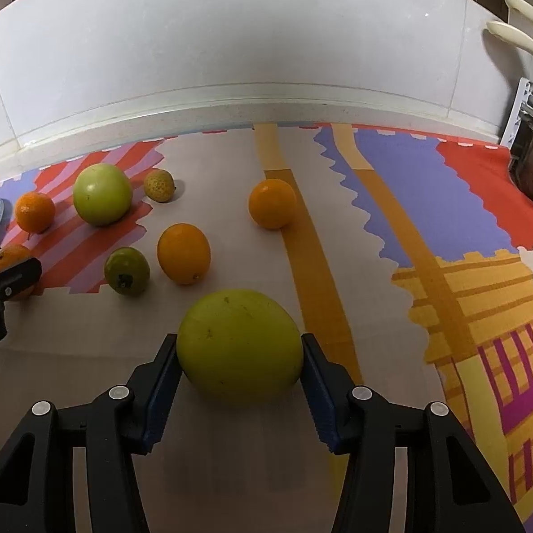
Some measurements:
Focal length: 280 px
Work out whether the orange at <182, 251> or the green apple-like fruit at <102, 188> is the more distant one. green apple-like fruit
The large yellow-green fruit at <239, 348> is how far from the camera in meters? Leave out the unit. 0.089
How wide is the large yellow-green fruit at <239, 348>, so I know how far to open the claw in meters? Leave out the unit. 0.046
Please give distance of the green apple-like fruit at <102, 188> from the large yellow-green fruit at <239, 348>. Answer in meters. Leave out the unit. 0.161
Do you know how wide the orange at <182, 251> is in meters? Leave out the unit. 0.031
